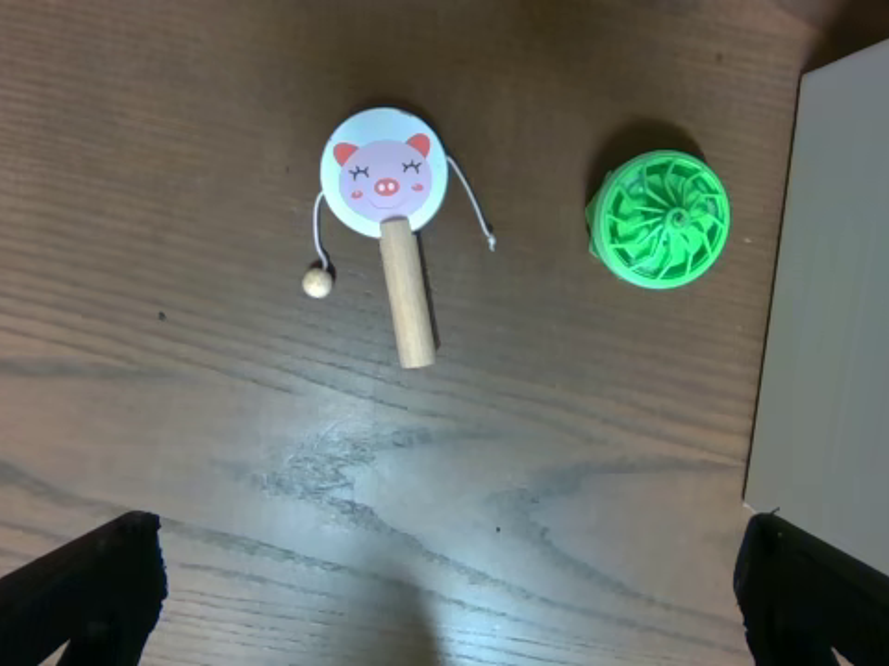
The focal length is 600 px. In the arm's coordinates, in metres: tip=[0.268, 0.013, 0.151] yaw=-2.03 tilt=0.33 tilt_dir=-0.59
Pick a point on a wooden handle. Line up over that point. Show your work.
Wooden handle: at (397, 241)
Going straight down, the gripper lands at: (422, 369)
Offset right in the image ~ -0.010 m
Offset up in the image ~ 0.051 m
Image right, in the arm's axes = (cos(yaw), sin(yaw)) = (cos(-2.03), sin(-2.03)) = (-0.443, -0.896)
Image up, in the arm's axes = (-sin(yaw), cos(yaw)) = (0.896, -0.443)
Move = offset right * image right + offset up * image up = -0.010 * (-0.443, -0.896) + 0.051 * (0.896, -0.443) = (0.050, -0.014) m
Goal = tip + move = (0.268, 0.013) + (0.050, -0.014) = (0.318, -0.001) m
Distance to move = sqrt(0.050**2 + (-0.014)**2) = 0.052 m
Lined up before moving (within 0.02 m)? 0.052 >= 0.02, so no
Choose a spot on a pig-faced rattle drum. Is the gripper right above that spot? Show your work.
Pig-faced rattle drum: at (386, 160)
Going straight down, the gripper lands at: (422, 369)
Offset right in the image ~ -0.015 m
Offset up in the image ~ 0.082 m
Image right, in the arm's axes = (cos(yaw), sin(yaw)) = (cos(-2.03), sin(-2.03)) = (-0.443, -0.896)
Image up, in the arm's axes = (-sin(yaw), cos(yaw)) = (0.896, -0.443)
Move = offset right * image right + offset up * image up = -0.015 * (-0.443, -0.896) + 0.082 * (0.896, -0.443) = (0.080, -0.023) m
Goal = tip + move = (0.268, 0.013) + (0.080, -0.023) = (0.348, -0.010) m
Distance to move = sqrt(0.080**2 + (-0.023)**2) = 0.083 m
Lined up (within 0.02 m)? 0.083 >= 0.02, so no
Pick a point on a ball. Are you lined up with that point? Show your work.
Ball: at (315, 283)
Going straight down, the gripper lands at: (422, 369)
Offset right in the image ~ -0.043 m
Offset up in the image ~ 0.033 m
Image right, in the arm's axes = (cos(yaw), sin(yaw)) = (cos(-2.03), sin(-2.03)) = (-0.443, -0.896)
Image up, in the arm's axes = (-sin(yaw), cos(yaw)) = (0.896, -0.443)
Move = offset right * image right + offset up * image up = -0.043 * (-0.443, -0.896) + 0.033 * (0.896, -0.443) = (0.049, 0.024) m
Goal = tip + move = (0.268, 0.013) + (0.049, 0.024) = (0.317, 0.037) m
Distance to move = sqrt(0.049**2 + 0.024**2) = 0.055 m
Lined up (within 0.02 m)? 0.055 >= 0.02, so no
